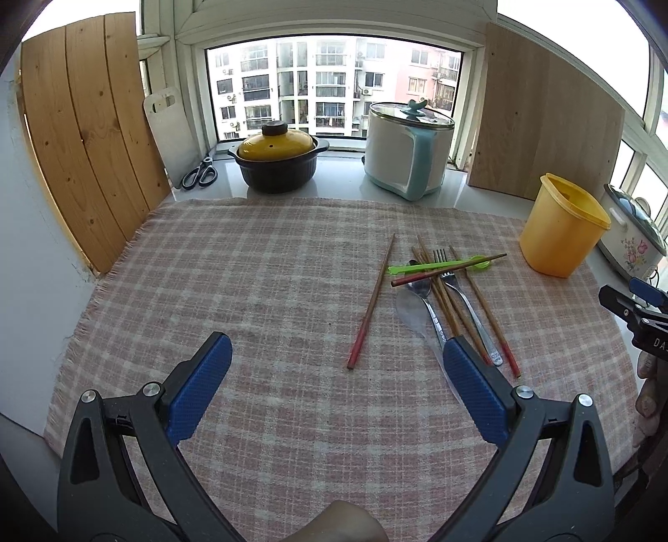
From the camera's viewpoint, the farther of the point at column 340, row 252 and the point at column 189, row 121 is the point at column 189, row 121.
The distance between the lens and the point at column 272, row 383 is 9.0 inches.
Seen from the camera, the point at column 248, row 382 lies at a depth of 9.0 inches.
